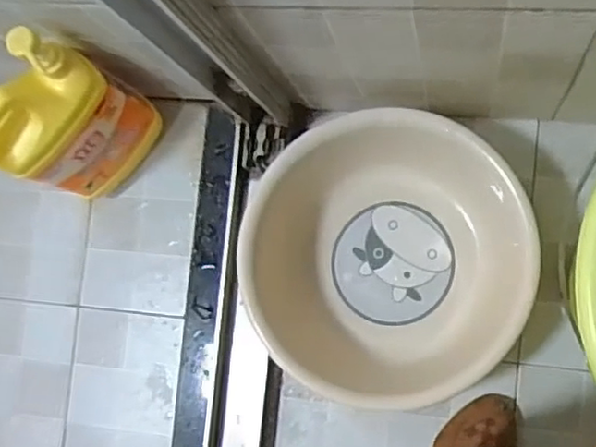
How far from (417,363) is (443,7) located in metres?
0.420

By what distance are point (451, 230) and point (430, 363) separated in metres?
0.165

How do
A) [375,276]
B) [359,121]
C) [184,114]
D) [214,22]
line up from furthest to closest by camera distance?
[184,114]
[375,276]
[359,121]
[214,22]

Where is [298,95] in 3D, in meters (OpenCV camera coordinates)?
(0.002, -0.152, 0.755)

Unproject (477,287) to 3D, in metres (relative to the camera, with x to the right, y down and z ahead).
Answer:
(0.215, 0.077, 0.726)

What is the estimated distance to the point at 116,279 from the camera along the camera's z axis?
0.827 meters

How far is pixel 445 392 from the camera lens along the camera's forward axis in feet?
2.099

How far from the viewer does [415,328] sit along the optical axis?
0.752 m

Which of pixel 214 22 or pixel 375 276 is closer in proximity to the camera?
pixel 214 22

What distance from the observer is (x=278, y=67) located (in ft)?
2.258

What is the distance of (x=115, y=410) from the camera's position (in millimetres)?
807

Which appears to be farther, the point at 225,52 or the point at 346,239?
the point at 346,239

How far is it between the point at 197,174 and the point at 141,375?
26.8 cm

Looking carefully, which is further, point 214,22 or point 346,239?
point 346,239

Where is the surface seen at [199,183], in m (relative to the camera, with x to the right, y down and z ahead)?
(-0.126, -0.051, 0.817)

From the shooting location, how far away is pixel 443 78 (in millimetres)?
655

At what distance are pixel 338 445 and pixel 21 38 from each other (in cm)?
56.3

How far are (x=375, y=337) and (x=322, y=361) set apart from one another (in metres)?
0.073

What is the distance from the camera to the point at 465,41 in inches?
21.84

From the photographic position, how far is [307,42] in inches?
23.92

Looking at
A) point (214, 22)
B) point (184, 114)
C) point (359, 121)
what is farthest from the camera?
point (184, 114)

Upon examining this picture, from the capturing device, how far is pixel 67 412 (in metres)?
0.834

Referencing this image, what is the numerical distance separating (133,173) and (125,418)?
31.5cm
